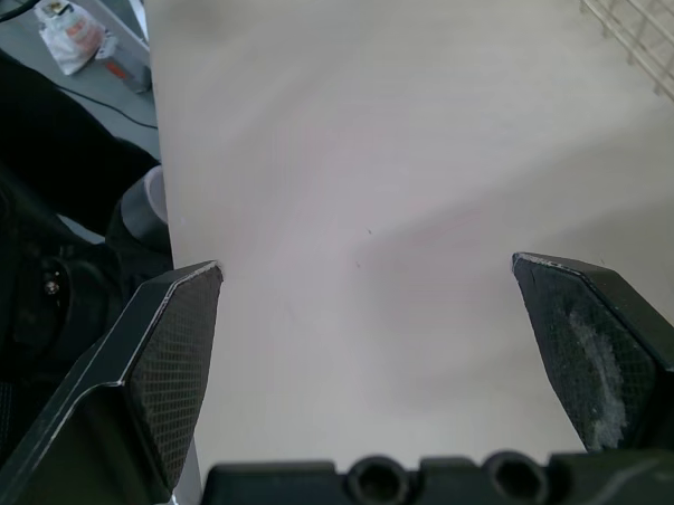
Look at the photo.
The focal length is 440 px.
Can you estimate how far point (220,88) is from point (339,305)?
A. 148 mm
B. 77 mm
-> A.
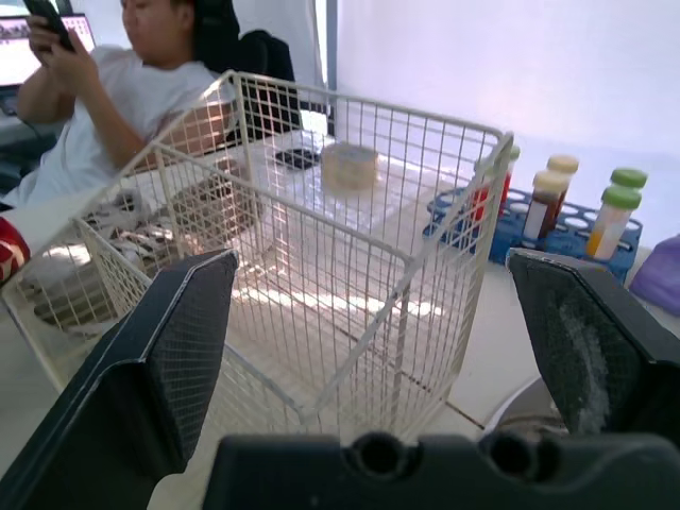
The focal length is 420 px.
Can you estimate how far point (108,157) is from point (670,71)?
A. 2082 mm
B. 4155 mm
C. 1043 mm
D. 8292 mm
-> C.
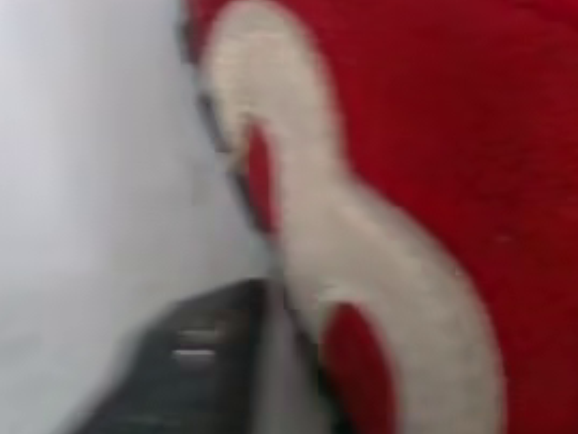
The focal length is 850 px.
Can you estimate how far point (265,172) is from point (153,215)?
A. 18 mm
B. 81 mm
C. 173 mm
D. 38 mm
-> A.
